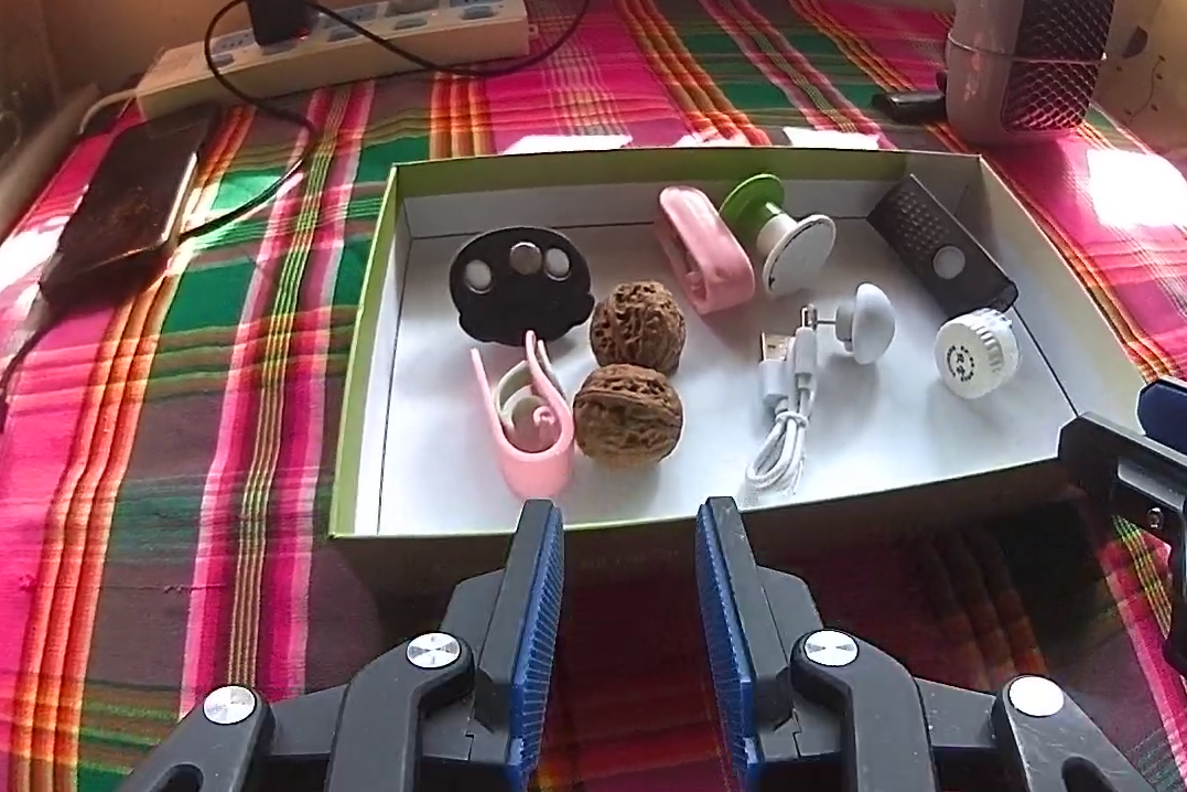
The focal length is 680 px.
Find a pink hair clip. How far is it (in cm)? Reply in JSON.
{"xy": [525, 410], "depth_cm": 18.7}
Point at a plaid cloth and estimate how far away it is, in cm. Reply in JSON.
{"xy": [65, 585], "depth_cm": 14.9}
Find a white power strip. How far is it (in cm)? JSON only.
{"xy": [470, 27], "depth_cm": 35.8}
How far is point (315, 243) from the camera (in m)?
0.255
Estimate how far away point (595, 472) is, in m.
0.189
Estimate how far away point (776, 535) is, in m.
0.157
